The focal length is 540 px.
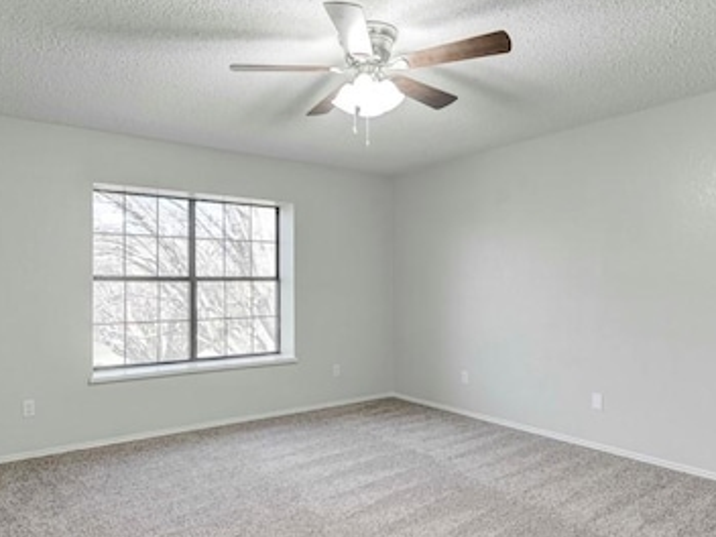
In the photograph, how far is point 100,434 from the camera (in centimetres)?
384

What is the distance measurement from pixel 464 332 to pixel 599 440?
140 cm

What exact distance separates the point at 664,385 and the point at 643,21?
7.62 ft

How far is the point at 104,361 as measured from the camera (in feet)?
13.5

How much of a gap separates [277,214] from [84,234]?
181cm

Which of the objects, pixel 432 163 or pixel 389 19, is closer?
pixel 389 19

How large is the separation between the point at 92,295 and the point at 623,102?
3873 mm

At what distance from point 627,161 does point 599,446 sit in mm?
2015

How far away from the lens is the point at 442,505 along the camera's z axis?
9.72 ft

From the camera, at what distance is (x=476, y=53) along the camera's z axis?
2.17 metres

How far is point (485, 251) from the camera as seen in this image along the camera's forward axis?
485 cm

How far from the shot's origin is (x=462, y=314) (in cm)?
504

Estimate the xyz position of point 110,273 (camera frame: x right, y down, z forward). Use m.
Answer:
(-1.97, 0.04, 4.16)

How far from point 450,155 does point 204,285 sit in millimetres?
2457

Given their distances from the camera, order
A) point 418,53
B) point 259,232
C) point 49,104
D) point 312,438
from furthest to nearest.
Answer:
point 259,232, point 312,438, point 49,104, point 418,53

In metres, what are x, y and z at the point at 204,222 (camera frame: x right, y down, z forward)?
(-1.37, -0.40, 4.72)

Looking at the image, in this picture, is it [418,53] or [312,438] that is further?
[312,438]

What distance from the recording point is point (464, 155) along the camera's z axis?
498cm

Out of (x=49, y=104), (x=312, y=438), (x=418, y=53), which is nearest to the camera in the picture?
(x=418, y=53)

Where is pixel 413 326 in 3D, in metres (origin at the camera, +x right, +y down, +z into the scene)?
(0.53, 0.59, 5.51)

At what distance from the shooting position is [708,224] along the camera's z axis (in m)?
3.57

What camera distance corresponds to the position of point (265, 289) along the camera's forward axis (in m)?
5.09

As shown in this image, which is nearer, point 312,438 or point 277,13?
point 277,13
